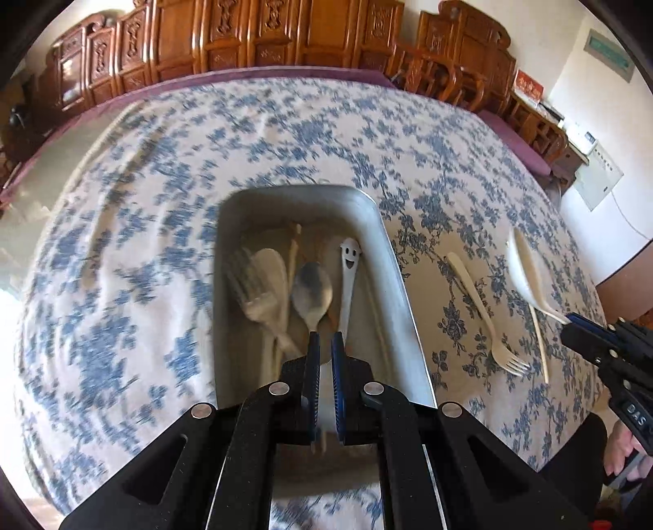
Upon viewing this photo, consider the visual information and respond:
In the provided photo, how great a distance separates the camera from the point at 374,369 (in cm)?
18.3

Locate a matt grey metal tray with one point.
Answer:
(398, 287)

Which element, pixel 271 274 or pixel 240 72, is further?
pixel 240 72

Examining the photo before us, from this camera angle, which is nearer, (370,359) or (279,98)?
(370,359)

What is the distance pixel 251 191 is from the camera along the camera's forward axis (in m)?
0.182

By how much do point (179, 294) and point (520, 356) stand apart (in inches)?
13.63

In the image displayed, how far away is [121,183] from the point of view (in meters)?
0.238

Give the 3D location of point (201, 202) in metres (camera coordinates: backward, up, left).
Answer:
(-0.239, 0.081, 0.134)

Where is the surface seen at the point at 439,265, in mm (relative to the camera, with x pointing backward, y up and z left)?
(-242, 12, -117)

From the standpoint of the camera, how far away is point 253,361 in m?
0.173

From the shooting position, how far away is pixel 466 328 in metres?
0.211

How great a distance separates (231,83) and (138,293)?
526 millimetres

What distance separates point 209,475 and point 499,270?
12.86 inches

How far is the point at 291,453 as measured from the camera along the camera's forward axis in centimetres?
14.4

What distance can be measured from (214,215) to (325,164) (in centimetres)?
15.0

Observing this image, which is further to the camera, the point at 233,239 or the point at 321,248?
the point at 321,248

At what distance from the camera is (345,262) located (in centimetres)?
22.3

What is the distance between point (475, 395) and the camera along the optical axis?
0.592ft

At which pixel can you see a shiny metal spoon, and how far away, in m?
(312, 292), 0.182 m
